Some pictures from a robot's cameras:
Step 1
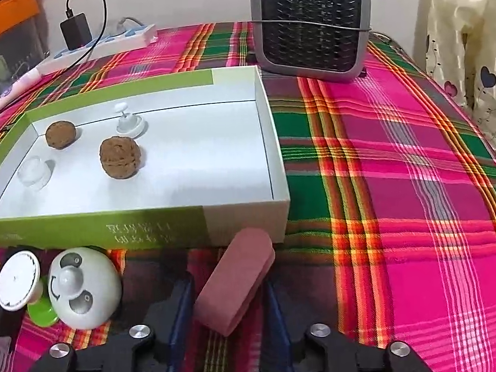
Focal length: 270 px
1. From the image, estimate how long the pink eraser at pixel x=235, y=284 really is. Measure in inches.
2.0in
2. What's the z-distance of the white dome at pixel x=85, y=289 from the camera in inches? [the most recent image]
4.5in
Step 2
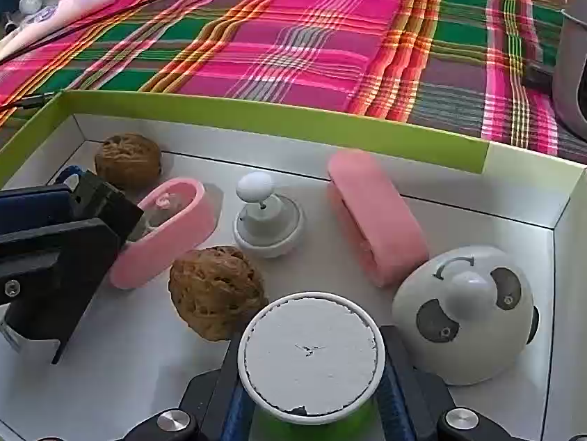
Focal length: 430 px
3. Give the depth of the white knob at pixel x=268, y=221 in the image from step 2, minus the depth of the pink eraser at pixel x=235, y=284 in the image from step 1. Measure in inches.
1.3in
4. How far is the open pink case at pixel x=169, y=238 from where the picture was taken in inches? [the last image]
5.8in
